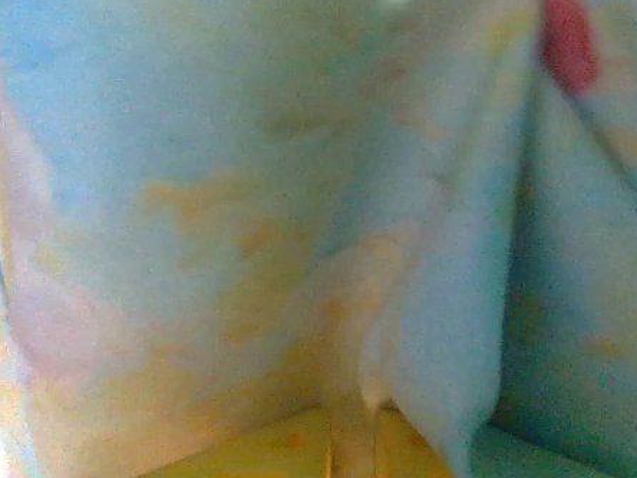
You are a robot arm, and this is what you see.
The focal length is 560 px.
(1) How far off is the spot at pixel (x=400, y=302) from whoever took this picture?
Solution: around 8.8 centimetres
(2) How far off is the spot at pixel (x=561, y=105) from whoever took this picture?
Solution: around 7.5 centimetres
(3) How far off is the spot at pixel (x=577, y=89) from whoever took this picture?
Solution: around 7.5 centimetres
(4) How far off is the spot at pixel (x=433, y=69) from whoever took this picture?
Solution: around 8.1 centimetres
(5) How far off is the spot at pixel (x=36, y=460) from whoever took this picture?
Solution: around 12.6 centimetres
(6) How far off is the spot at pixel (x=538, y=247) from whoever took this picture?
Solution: around 8.1 centimetres
